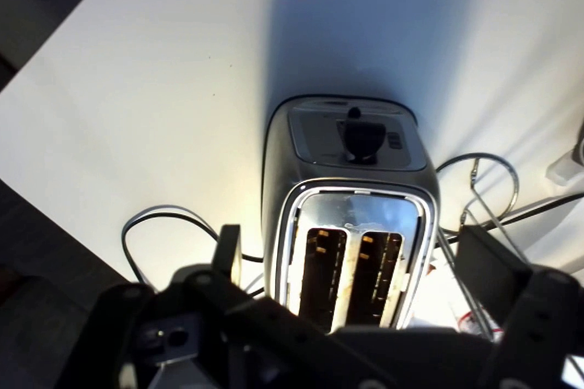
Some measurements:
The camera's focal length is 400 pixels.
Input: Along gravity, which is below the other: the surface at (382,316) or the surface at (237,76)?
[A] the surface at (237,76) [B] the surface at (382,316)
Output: A
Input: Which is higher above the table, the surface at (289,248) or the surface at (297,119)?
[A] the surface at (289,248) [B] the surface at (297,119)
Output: A
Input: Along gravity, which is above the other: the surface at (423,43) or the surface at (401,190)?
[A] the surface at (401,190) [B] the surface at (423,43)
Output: A
